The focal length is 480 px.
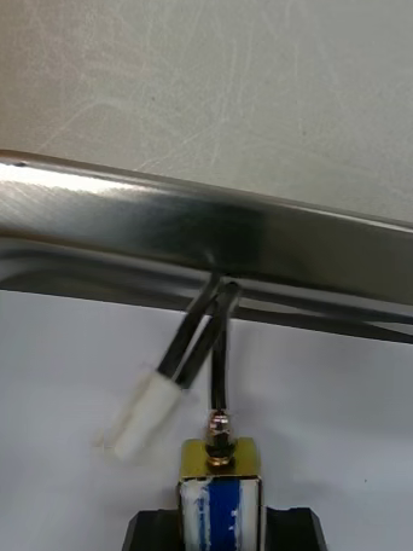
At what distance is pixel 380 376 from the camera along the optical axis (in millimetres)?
106

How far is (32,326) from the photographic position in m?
0.100

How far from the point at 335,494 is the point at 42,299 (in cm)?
8.1

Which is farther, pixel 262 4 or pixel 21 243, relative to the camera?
pixel 262 4

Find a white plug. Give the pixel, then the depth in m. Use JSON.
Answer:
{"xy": [144, 416], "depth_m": 0.103}

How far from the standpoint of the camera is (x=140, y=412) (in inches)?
4.07

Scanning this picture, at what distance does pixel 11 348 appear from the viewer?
0.101 metres

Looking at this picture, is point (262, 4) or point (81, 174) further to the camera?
point (262, 4)

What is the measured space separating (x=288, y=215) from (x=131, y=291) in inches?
1.67

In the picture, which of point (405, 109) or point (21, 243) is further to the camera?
point (405, 109)

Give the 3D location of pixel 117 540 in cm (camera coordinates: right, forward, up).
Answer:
(-2.1, 11.0, -6.3)

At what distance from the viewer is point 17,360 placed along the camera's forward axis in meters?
0.101

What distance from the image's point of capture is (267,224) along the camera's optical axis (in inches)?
2.75

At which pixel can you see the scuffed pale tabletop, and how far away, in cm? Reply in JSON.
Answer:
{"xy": [250, 46], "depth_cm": 9.5}

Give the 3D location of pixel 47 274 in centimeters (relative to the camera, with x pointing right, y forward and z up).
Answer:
(-3.2, 9.7, 0.0)

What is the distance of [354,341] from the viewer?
0.104m

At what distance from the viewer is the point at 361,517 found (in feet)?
0.366

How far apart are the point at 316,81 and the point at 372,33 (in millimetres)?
14
